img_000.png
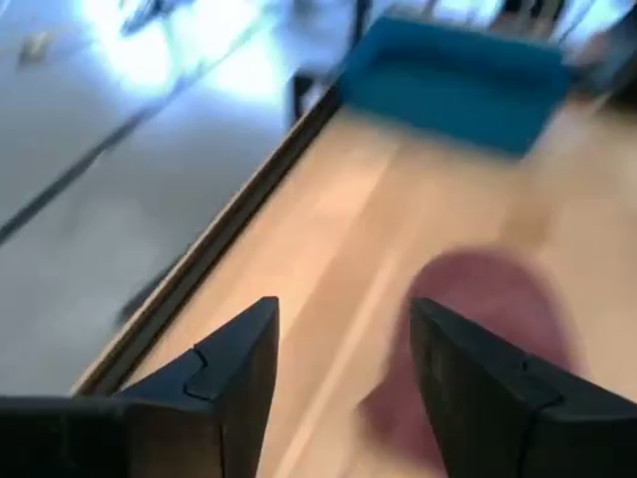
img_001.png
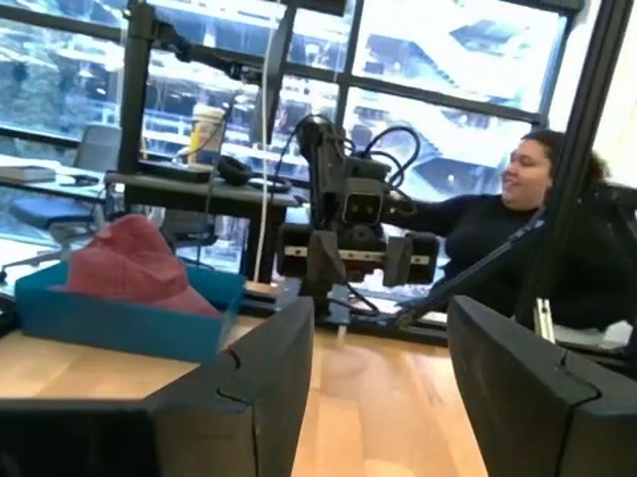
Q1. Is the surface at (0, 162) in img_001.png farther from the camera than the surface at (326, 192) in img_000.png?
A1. yes

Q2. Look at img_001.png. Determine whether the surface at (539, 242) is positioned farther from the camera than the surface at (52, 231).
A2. no

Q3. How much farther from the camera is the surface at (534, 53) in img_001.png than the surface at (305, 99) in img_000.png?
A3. 258 cm

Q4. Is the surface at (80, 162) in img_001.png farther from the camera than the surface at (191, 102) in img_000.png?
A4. yes

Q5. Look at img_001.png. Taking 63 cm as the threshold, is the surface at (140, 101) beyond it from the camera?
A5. yes

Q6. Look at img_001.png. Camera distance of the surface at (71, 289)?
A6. 52 cm

